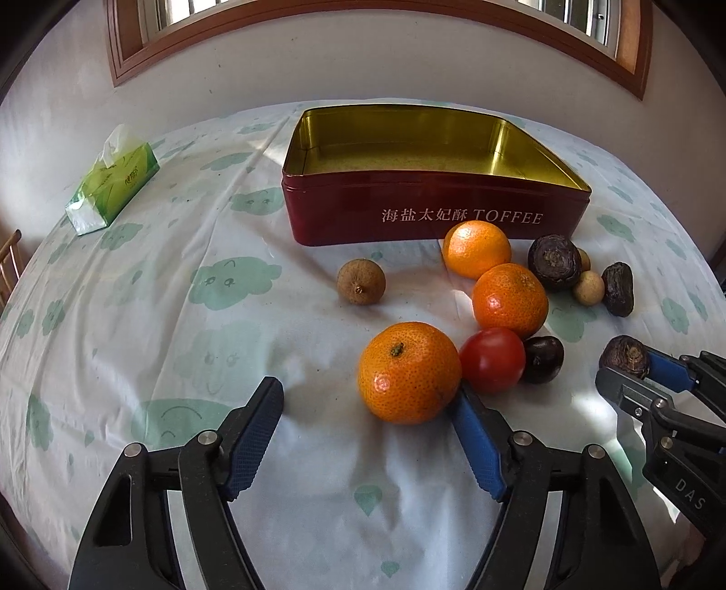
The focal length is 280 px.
### I'd like the distance from the camera to the dark round fruit at [543, 359]. (Unit: centimeters) Format: JSON
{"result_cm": 11.0}

### I'd like to know the distance between the dark round fruit at [543, 359] and pixel [580, 257]. (Unit: centimeters) Format: JSON
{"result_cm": 8.6}

### Estimate the camera's range to pixel [468, 245]. (Unit: centimeters) Format: JSON
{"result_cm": 14.3}

### Give the 3D distance separating pixel [429, 102] and pixel [425, 459]. (Unit: centimeters) Format: JSON
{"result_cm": 55.6}

### dist pixel [181, 219] to pixel [197, 283] (centimeters)? Format: JSON
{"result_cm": 10.0}

### From where this photo was taken, how far away is pixel [181, 219] (centimeters)? Format: JSON
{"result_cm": 21.0}

### Which is more close to camera, pixel [197, 283] or pixel [429, 102]? Format: JSON
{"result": "pixel [197, 283]"}

### Farther one, pixel [425, 459] or pixel [212, 240]? Format: JSON
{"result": "pixel [212, 240]"}

